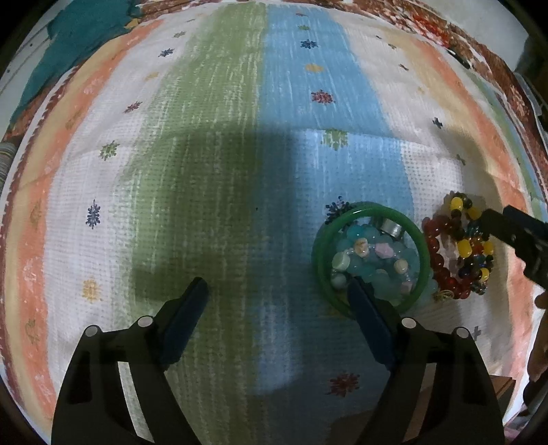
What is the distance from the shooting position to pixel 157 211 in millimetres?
122

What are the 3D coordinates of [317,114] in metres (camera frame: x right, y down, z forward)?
(0.033, -0.091, 0.153)

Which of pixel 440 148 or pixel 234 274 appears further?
pixel 440 148

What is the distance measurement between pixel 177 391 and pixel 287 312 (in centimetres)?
9.1

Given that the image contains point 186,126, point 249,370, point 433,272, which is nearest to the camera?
point 249,370

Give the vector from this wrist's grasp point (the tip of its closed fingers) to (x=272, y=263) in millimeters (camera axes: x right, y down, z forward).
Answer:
(-3, -13, -9)

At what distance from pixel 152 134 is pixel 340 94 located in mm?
170

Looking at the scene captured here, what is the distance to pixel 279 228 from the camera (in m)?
0.13

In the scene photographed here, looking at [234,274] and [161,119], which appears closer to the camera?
[234,274]

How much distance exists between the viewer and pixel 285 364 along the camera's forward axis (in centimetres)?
10.4

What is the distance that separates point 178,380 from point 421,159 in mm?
245

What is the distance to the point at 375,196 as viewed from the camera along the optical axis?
135mm

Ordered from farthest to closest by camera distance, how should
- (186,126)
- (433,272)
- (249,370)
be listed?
(186,126) → (433,272) → (249,370)

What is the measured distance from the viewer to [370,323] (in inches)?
3.07

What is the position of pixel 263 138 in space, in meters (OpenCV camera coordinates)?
(-0.010, -0.063, 0.143)

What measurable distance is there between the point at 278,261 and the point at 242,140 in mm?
89

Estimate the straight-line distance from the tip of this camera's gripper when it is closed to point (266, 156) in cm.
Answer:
8.3

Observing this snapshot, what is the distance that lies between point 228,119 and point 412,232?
156mm

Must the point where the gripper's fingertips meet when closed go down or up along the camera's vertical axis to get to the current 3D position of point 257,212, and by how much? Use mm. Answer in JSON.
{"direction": "up", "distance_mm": 43}

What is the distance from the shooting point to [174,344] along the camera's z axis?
67 millimetres

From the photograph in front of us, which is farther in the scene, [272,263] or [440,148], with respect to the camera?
[440,148]

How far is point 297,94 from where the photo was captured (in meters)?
0.16

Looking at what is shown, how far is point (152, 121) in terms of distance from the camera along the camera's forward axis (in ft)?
0.47

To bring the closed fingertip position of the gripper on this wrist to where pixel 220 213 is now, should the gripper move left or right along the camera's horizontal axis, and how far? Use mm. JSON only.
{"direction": "left", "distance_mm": 35}

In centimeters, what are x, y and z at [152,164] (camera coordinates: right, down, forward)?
(-9.3, -4.5, 13.1)

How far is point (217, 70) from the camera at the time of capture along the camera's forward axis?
6.53 inches

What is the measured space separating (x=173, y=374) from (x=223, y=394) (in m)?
0.03
